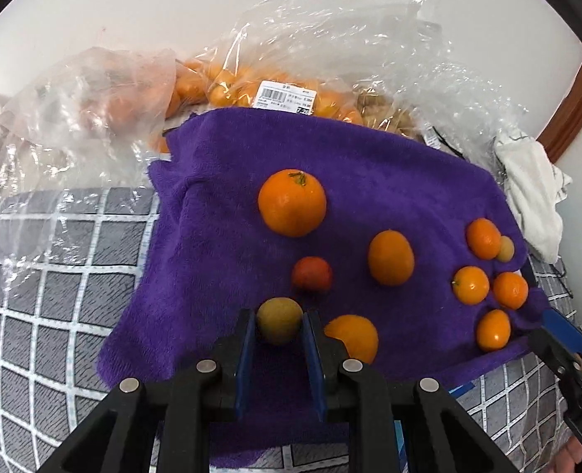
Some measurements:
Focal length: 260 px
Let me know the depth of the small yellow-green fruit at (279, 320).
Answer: 11 cm.
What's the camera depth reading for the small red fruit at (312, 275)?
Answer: 14 cm.
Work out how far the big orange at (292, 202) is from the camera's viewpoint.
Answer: 15 cm.
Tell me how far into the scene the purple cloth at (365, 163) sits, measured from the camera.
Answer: 22 cm.
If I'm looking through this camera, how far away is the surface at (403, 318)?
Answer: 16 cm.
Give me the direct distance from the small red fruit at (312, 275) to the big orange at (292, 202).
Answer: 4 cm.
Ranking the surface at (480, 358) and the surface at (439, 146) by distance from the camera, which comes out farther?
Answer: The surface at (439, 146).
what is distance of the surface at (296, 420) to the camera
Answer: 8 cm.
